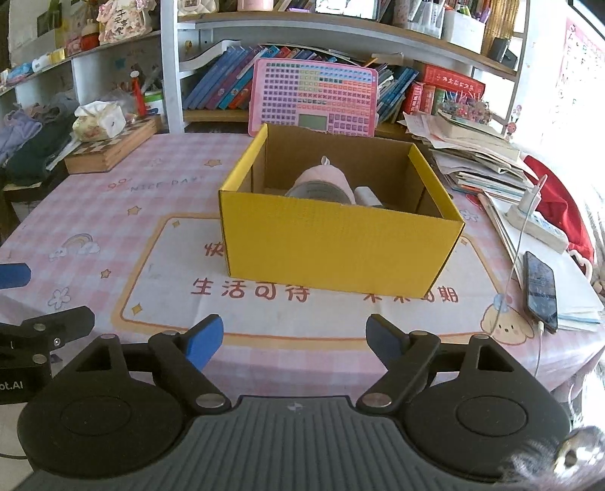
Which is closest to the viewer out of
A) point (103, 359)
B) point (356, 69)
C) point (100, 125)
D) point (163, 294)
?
point (103, 359)

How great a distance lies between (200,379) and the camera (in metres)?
0.064

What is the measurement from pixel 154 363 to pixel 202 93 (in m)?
0.819

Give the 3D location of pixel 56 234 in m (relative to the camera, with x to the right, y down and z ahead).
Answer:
(-0.410, -0.030, 0.363)

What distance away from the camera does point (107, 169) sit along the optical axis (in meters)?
0.515

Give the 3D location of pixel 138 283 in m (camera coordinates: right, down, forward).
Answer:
(-0.189, 0.039, 0.309)

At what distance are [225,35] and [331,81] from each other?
43.8cm

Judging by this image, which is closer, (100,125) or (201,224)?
(201,224)

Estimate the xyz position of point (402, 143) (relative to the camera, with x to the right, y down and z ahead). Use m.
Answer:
(0.173, -0.169, 0.396)

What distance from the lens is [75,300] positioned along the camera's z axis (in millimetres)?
278

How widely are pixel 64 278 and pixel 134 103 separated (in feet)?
1.962

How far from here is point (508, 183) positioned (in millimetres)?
499

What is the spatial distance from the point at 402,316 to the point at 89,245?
17.64 inches

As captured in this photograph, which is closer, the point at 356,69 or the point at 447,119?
the point at 447,119

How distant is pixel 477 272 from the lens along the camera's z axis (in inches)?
14.22

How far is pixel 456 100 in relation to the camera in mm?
645

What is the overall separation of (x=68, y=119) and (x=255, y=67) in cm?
54.9

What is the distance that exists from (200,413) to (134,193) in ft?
1.656

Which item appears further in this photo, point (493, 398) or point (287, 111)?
point (287, 111)

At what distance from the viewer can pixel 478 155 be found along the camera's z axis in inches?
19.53

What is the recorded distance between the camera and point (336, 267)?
298 mm

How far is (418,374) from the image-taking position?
2.52 inches

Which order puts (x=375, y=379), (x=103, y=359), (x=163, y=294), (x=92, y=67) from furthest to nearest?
1. (x=92, y=67)
2. (x=163, y=294)
3. (x=375, y=379)
4. (x=103, y=359)
